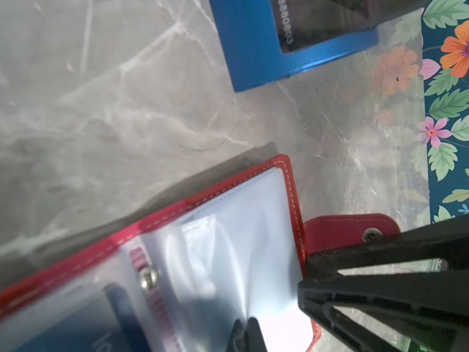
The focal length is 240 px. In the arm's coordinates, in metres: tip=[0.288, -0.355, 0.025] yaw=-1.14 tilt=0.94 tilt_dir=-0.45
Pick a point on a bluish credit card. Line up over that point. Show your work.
Bluish credit card: at (64, 350)
Where the gripper would land: (231, 319)
Error right in the picture: about -0.058 m
Error up in the picture: about 0.009 m (measured in the arm's xy plane; from this camera angle, the point appears below the landing spot)
Picture right, in the arm's axes = (cos(yaw), sin(yaw)) = (cos(-1.14), sin(-1.14)) = (0.418, -0.909)
Picture up, in the arm's axes = (-sin(yaw), cos(yaw)) = (0.909, 0.418)
Move = error right * picture right + error up * picture up = -0.058 * (0.418, -0.909) + 0.009 * (0.909, 0.418) = (-0.016, 0.056) m
New position = tip + move = (0.288, -0.355) + (-0.016, 0.056) = (0.272, -0.299) m
Distance to move = sqrt((-0.016)^2 + 0.056^2) = 0.058 m
Lined up already (within 0.02 m)? 0.058 >= 0.02, so no
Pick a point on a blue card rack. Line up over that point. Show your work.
Blue card rack: at (253, 41)
Where the gripper would land: (231, 319)
Error right in the picture: about -0.008 m (measured in the arm's xy plane; from this camera angle, the point appears right of the landing spot)
Error up in the picture: about 0.103 m
Picture right, in the arm's axes = (cos(yaw), sin(yaw)) = (cos(-1.14), sin(-1.14)) = (0.418, -0.909)
Picture up, in the arm's axes = (-sin(yaw), cos(yaw)) = (0.909, 0.418)
Move = error right * picture right + error up * picture up = -0.008 * (0.418, -0.909) + 0.103 * (0.909, 0.418) = (0.090, 0.050) m
New position = tip + move = (0.288, -0.355) + (0.090, 0.050) = (0.378, -0.305) m
Distance to move = sqrt(0.090^2 + 0.050^2) = 0.103 m
Lined up already (within 0.02 m)? 0.103 >= 0.02, so no
